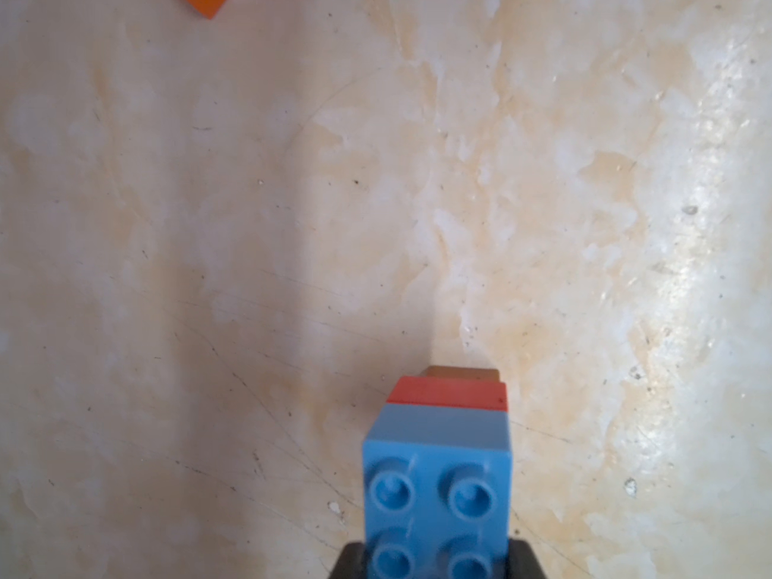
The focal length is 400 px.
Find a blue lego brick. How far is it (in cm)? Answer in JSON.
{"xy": [437, 453], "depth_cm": 8.3}
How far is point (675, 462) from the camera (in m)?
0.174
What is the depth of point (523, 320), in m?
0.170
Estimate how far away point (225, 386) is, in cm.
20.0
